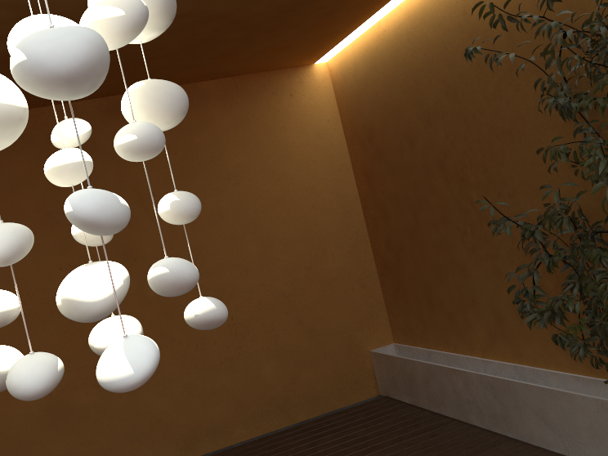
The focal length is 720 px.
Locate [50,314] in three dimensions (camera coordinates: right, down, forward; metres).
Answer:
(-1.95, 0.66, 5.57)

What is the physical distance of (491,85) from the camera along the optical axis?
14.5 feet

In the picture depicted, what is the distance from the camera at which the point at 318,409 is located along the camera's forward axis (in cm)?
624

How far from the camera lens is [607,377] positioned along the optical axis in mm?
4051

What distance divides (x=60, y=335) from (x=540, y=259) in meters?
3.69

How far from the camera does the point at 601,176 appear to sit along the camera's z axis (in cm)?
305

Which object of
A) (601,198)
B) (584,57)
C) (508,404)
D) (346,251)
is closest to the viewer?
(584,57)

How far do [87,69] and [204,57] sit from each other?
4632 mm

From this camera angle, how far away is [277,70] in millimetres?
6339

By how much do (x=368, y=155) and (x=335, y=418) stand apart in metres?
2.21

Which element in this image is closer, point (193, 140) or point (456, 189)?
point (456, 189)

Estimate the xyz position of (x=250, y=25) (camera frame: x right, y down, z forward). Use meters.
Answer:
(-0.36, -1.35, 4.81)

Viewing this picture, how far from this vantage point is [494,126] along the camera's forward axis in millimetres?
4470

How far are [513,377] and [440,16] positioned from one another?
7.99 ft

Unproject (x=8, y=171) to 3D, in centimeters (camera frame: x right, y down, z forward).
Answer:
(-227, -44, 554)

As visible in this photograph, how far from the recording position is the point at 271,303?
6.17 metres

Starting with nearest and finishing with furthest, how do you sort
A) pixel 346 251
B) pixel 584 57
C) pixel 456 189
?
pixel 584 57 → pixel 456 189 → pixel 346 251

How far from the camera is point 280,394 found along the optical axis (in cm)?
614

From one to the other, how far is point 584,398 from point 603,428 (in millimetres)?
173

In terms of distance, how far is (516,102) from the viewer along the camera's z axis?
424 cm

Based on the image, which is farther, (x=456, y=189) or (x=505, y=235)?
(x=456, y=189)

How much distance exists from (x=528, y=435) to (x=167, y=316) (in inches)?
114

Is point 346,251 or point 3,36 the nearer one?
point 3,36
